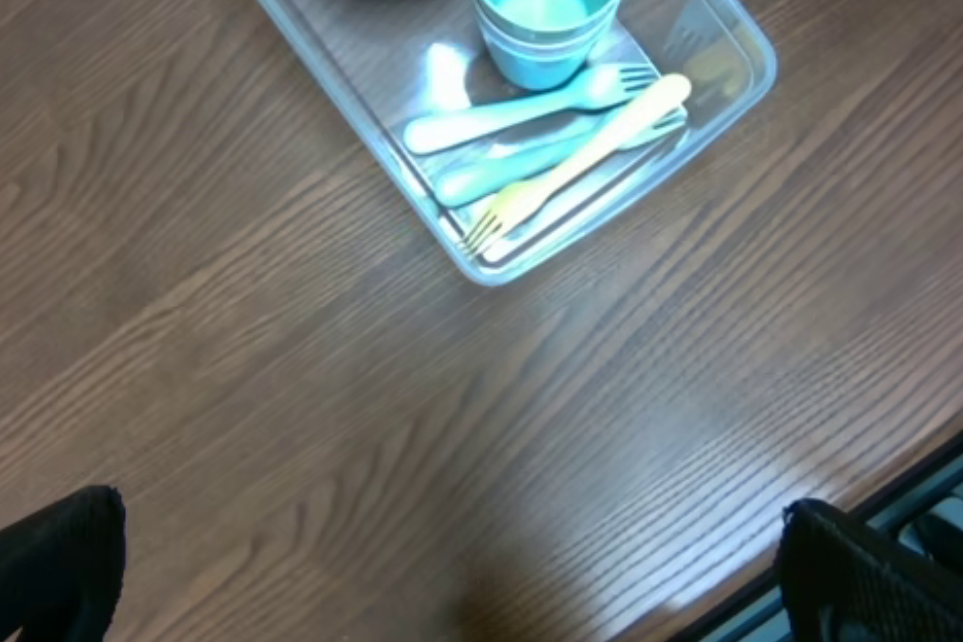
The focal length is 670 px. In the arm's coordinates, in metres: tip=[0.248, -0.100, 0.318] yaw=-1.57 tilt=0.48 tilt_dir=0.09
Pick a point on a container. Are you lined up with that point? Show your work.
Container: pixel (391, 48)
Spot straight below the gripper: (477, 347)
Gap right in the picture: about -0.056 m
Gap up in the picture: about 0.191 m
Picture right, in the arm's axes = (cos(yaw), sin(yaw)) = (cos(-1.57), sin(-1.57)) = (0.001, -1.000)
Picture up, in the arm's axes = (-sin(yaw), cos(yaw)) = (1.000, 0.001)
Move = gap right * picture right + gap up * picture up = -0.056 * (0.001, -1.000) + 0.191 * (1.000, 0.001) = (0.191, 0.056) m
Goal = tip + move = (0.248, -0.100) + (0.191, 0.056) = (0.439, -0.044) m
Length of the move = sqrt(0.191^2 + 0.056^2) = 0.199 m
Lined up (within 0.02 m)? 0.199 >= 0.02, so no
